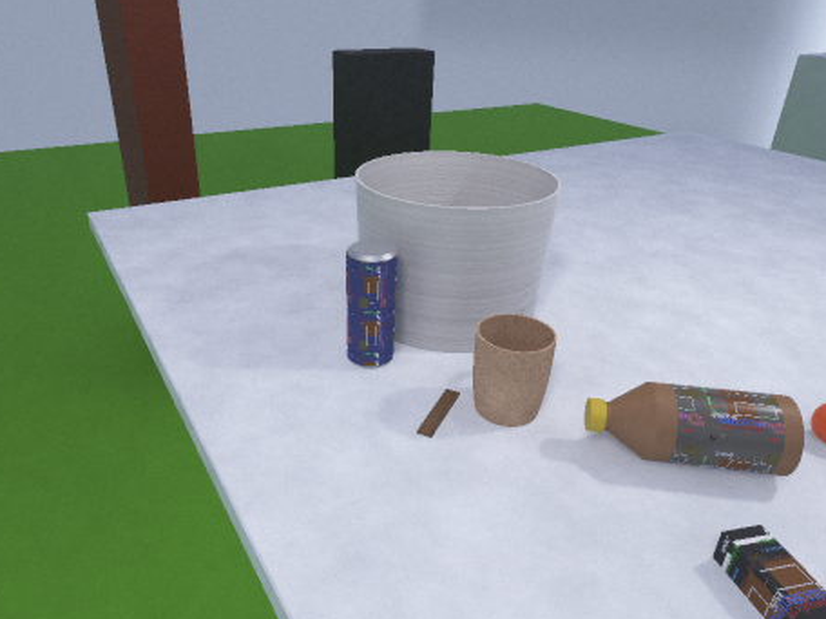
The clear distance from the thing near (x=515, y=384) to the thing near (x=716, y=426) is 3.9 centimeters.
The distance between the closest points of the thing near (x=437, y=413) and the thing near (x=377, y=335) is 7.6 centimeters.
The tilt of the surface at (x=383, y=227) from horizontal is 87 degrees.
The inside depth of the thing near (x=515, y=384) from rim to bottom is 8.4 centimeters.
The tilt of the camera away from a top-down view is 62 degrees.
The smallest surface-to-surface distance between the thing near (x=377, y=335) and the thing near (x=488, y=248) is 1.4 centimeters.
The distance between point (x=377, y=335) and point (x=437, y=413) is 10.8 centimeters.
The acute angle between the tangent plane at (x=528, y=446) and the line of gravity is 90 degrees.
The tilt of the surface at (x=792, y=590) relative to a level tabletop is 1 degree.
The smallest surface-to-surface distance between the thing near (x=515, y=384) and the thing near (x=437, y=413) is 1.7 centimeters.
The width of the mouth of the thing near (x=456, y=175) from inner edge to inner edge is 23.3 centimeters.
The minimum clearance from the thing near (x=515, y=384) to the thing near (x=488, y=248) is 4.5 centimeters.
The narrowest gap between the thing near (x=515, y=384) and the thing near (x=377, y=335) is 10.1 centimeters.
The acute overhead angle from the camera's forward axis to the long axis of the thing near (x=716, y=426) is 85 degrees.
